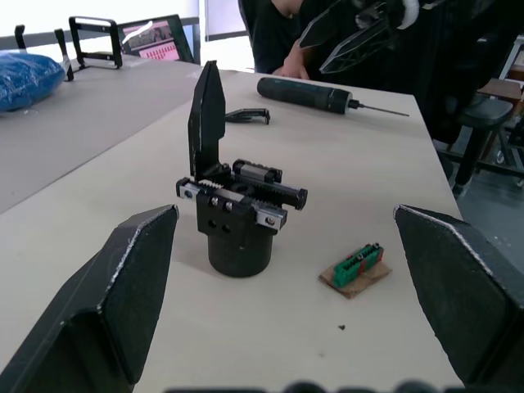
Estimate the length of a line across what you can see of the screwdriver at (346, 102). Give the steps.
Real size ~ 27.2 cm
Endpoints: (258, 84), (408, 116)
Size in pixels = sqrt((408 - 258)**2 + (116 - 84)**2) = 153 px
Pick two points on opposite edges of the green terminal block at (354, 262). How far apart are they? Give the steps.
Real size ~ 1.5 cm
Endpoints: (350, 255), (362, 272)
Size in pixels = sqrt((362 - 350)**2 + (272 - 255)**2) = 21 px
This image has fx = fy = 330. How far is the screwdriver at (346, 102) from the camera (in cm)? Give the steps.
Distance = focal length * real size / size in pixels = 330 * 27.2 / 153 = 58.7 cm
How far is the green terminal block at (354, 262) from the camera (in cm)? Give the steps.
Distance = focal length * real size / size in pixels = 330 * 1.5 / 21 = 23.6 cm
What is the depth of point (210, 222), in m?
0.210
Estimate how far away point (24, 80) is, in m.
0.468
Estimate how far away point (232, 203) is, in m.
0.195
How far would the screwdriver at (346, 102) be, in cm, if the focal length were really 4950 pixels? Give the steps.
Distance = focal length * real size / size in pixels = 4950 * 27.2 / 153 = 880.0 cm
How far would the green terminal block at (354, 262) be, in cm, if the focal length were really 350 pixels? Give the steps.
Distance = focal length * real size / size in pixels = 350 * 1.5 / 21 = 25.0 cm
